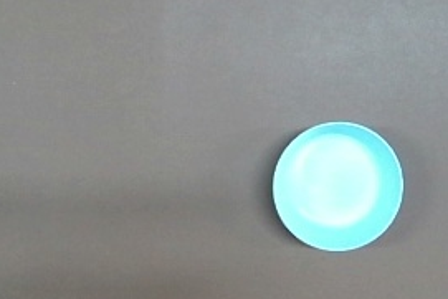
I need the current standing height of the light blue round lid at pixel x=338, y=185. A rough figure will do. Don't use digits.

Three centimetres.

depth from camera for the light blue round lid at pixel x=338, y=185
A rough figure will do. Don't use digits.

Sixty centimetres.

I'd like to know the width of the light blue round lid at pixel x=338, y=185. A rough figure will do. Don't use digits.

Twelve centimetres.

